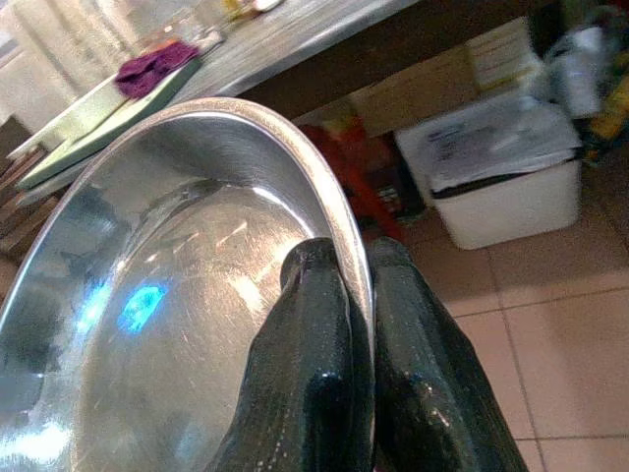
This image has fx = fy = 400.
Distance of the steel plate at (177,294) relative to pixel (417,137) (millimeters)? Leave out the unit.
987
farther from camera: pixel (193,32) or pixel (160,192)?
pixel (193,32)
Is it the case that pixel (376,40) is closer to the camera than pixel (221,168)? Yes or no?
no
